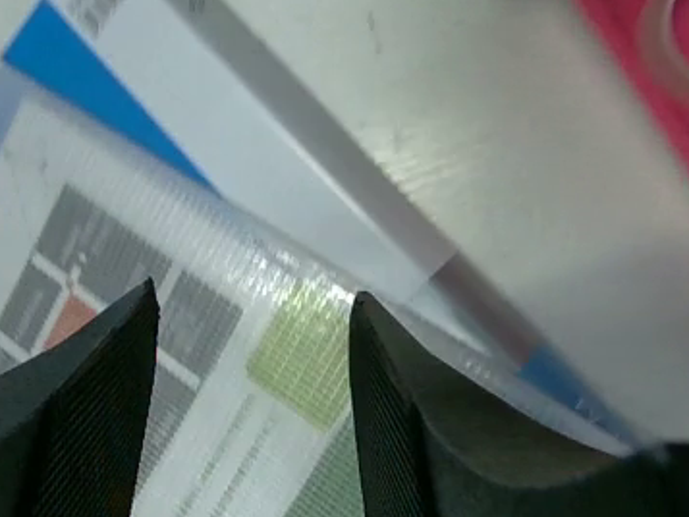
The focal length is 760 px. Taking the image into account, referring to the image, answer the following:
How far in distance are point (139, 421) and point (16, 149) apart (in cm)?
20.2

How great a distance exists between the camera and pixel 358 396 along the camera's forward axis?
0.430ft

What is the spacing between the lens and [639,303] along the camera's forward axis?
0.27m

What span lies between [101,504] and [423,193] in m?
0.19

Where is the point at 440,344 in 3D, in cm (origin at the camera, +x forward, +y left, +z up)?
(25.9, -3.2, -2.8)

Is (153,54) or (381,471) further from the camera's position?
(153,54)

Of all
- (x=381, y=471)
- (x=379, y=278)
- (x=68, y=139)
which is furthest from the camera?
(x=68, y=139)

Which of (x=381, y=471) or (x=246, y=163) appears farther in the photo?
(x=246, y=163)

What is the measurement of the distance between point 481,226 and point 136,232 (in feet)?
0.42

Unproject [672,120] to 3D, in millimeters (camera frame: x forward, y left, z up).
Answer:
(241, -102, 43)

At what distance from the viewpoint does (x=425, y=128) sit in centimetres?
27.6

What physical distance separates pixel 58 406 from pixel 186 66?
0.21m

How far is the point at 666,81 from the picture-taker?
0.808ft

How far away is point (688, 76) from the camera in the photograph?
242mm

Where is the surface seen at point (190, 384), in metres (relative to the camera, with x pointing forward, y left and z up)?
(0.282, 0.058, -0.047)

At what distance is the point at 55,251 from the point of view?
29.5 centimetres

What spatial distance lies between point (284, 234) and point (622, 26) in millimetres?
133

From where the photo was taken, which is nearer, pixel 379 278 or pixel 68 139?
pixel 379 278

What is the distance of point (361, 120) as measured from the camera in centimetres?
28.0

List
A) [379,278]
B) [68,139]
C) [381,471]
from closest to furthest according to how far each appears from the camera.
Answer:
[381,471], [379,278], [68,139]

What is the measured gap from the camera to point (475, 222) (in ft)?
0.90

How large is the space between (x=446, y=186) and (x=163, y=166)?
10.5cm

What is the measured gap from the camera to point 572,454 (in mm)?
75
